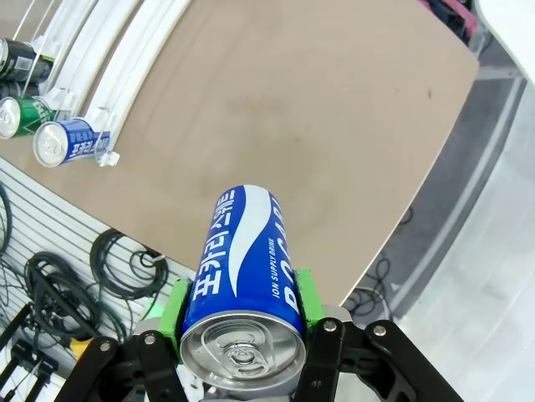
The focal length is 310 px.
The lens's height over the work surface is 0.450 meters.
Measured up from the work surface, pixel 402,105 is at 0.000 meters.
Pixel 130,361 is 0.375 meters above the work surface.
